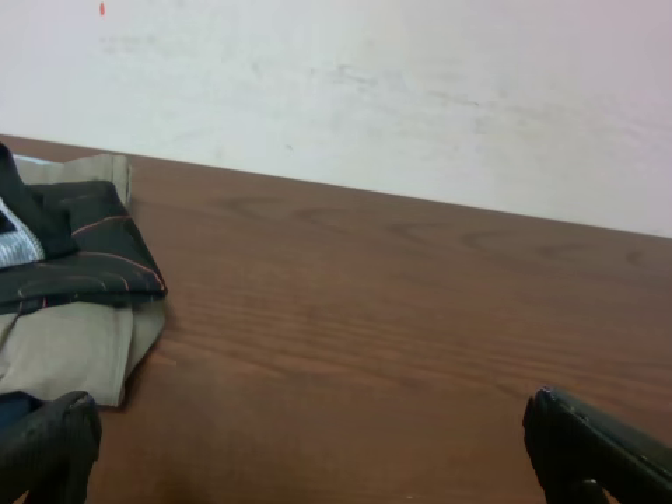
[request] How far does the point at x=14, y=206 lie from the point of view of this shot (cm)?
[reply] It's about 26.3 centimeters away.
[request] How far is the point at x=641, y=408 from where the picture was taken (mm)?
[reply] 373 millimeters.
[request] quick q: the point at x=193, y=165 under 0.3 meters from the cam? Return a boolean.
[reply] False
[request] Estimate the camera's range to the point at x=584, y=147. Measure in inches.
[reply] Estimated at 24.4 inches.
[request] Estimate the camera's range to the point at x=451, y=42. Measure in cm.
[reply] Somewhere near 53.6 centimeters.
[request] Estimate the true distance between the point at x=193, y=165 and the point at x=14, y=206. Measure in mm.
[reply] Estimated: 333 millimeters.
